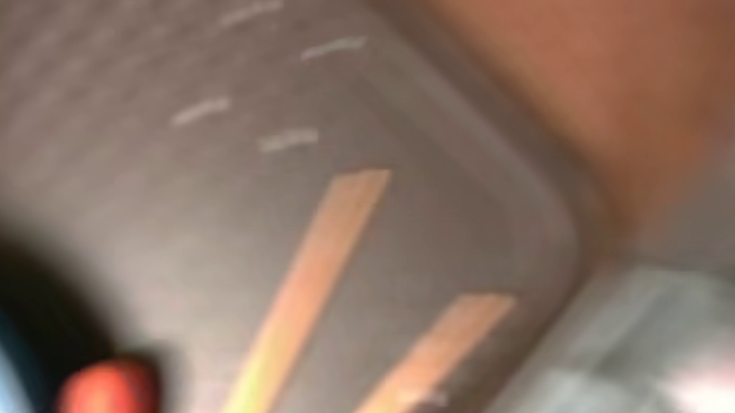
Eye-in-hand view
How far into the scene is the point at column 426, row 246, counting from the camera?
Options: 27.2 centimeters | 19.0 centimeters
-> 27.2 centimeters
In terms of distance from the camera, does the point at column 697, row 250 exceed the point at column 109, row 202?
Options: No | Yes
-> No
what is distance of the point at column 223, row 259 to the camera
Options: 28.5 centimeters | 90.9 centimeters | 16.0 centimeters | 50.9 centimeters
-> 28.5 centimeters
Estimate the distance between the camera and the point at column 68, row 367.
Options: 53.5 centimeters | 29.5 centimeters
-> 29.5 centimeters
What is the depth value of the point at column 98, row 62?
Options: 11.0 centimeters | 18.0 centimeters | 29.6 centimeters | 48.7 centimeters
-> 29.6 centimeters
